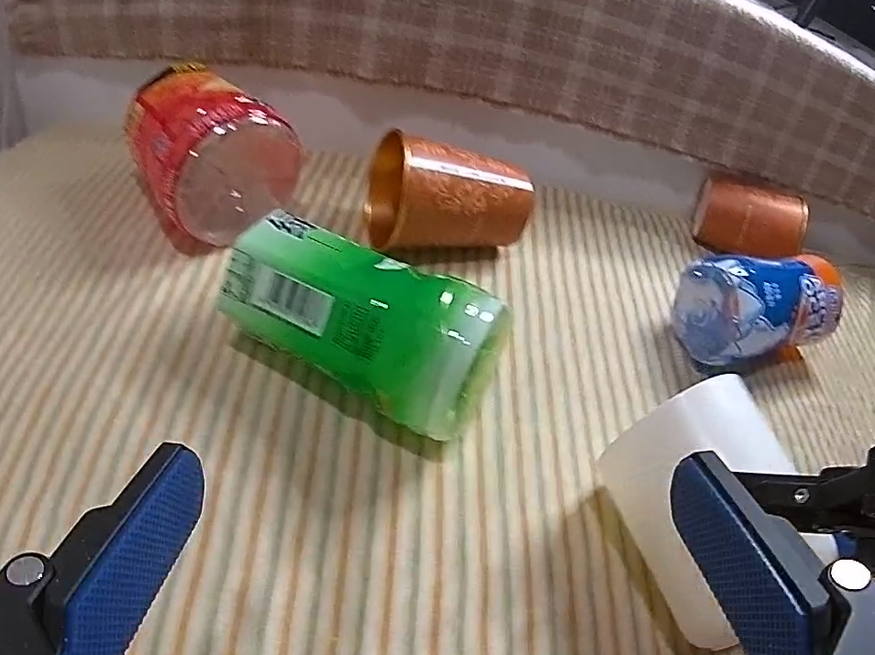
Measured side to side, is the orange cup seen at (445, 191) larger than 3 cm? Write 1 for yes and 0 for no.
1

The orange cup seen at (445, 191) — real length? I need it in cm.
Approx. 10.2 cm

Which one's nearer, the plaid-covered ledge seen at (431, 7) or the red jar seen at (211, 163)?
The red jar

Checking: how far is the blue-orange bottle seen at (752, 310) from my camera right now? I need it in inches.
Approx. 11.0 in

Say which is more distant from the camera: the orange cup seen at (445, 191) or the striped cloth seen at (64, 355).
The orange cup

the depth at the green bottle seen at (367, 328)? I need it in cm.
Approx. 21.6 cm

